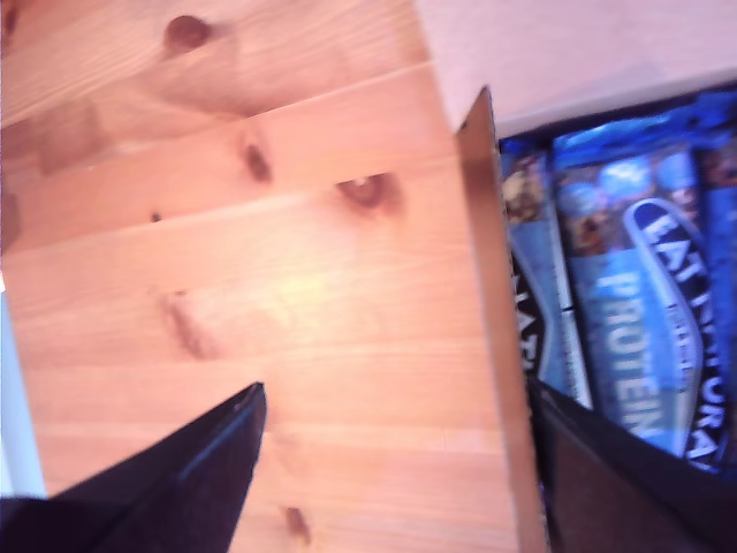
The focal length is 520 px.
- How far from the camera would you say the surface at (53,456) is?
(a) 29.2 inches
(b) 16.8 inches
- (b) 16.8 inches
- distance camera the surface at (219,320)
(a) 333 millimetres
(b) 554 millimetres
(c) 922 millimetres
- (a) 333 millimetres
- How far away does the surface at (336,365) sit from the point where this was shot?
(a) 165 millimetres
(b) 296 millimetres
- (b) 296 millimetres
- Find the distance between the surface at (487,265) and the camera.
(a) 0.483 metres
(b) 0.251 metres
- (b) 0.251 metres
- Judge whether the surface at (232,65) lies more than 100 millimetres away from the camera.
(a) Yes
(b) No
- (a) Yes
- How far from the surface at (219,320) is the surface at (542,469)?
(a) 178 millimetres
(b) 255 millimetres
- (b) 255 millimetres
